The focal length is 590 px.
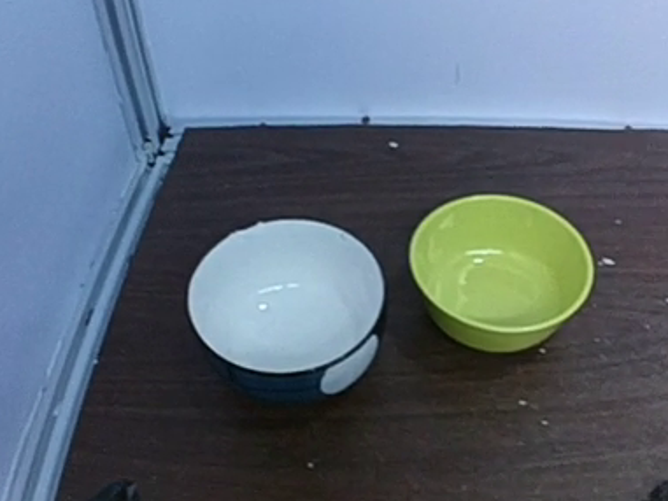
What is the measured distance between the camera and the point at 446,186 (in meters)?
0.478

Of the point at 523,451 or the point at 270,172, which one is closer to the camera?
the point at 523,451

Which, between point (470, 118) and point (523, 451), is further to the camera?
point (470, 118)

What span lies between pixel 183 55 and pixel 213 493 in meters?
0.405

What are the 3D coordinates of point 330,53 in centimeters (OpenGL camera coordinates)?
(-0.5, 18.4, -53.1)

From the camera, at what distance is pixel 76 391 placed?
14.18 inches

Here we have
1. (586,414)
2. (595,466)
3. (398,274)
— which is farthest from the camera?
(398,274)

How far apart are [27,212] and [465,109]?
1.340ft

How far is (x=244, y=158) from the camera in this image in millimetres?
520

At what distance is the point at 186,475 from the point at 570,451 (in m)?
0.221

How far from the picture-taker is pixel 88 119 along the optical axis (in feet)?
1.588

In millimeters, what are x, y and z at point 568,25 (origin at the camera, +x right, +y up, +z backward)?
(215, 208, -487)

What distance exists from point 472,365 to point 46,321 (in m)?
0.315

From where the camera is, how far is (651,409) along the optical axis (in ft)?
1.055

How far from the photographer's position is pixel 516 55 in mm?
514

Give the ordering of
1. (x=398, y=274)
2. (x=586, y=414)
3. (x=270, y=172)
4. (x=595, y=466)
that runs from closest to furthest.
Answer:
(x=595, y=466)
(x=586, y=414)
(x=398, y=274)
(x=270, y=172)

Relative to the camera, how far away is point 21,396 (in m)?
0.378

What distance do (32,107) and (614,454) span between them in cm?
45.8

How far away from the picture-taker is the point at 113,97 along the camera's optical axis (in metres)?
0.529

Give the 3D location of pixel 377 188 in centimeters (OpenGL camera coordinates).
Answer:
(3.6, 5.1, -48.0)

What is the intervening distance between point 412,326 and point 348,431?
3.41 inches

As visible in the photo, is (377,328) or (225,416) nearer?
(377,328)

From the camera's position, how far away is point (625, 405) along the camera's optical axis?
1.070ft
